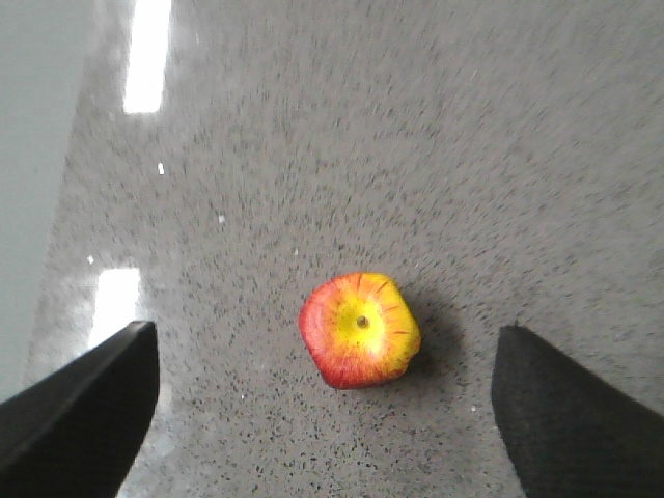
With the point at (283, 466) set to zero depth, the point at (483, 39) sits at 10.2 cm.
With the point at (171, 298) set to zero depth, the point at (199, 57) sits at 7.6 cm.
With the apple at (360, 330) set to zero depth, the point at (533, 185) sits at 9.0 cm.
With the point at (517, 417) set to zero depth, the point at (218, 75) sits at 31.9 cm.
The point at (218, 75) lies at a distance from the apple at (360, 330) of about 25.7 cm.
